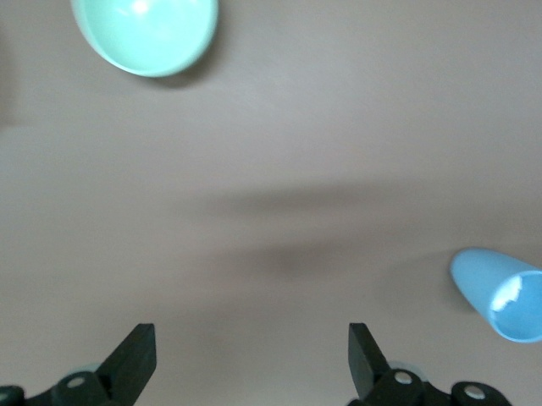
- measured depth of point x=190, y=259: 430mm
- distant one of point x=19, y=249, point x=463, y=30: point x=19, y=249
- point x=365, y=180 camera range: 405mm
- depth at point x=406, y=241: 423mm
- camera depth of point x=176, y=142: 396mm
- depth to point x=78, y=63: 377mm
